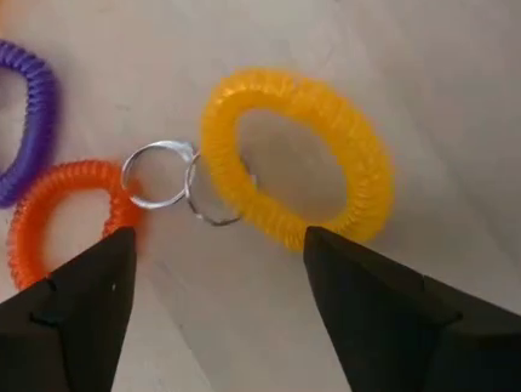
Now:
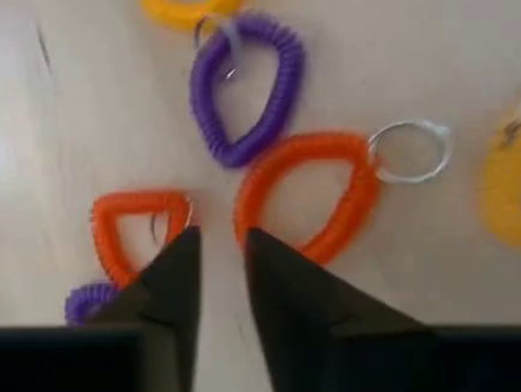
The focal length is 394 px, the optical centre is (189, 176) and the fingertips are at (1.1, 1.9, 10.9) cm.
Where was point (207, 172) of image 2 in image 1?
out of view
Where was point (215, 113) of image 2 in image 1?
out of view
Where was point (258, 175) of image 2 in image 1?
[24, 213]
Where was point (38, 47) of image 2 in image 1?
out of view
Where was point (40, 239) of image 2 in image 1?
out of view
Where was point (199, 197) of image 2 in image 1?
out of view
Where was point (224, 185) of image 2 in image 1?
out of view
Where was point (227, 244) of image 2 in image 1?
[8, 289]
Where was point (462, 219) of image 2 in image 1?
[213, 236]
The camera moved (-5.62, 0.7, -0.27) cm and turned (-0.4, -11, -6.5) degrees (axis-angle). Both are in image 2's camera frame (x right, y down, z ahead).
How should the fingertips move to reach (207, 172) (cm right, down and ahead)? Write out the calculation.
In image 1: out of view, so can't triangulate
Estimated depth ≈ 15.8 cm
Right of the camera = (x − centre x) × depth ÷ focal length = (207 − 189) × 15.8 ÷ 394 = 0.7 cm
Down from the camera = (y − centre y) × depth ÷ focal length = (172 − 176) × 15.8 ÷ 394 = -0.2 cm
From the fingertips = (right, down, depth) − fingertips = (0.7, -0.2, 15.8) − (1.1, 1.9, 10.9) = (-0.4, -2.1, 4.9) cm
Between the fingers? no
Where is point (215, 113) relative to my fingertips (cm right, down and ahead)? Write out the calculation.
In image 1: out of view, so can't triangulate
Estimated depth ≈ 15.4 cm
Right of the camera = (x − centre x) × depth ÷ focal length = (215 − 189) × 15.4 ÷ 394 = 1.0 cm
Down from the camera = (y − centre y) × depth ÷ focal length = (113 − 176) × 15.4 ÷ 394 = -2.5 cm
From the fingertips = (right, down, depth) − fingertips = (1.0, -2.5, 15.4) − (1.1, 1.9, 10.9) = (-0.1, -4.4, 4.5) cm
Between the fingers? no
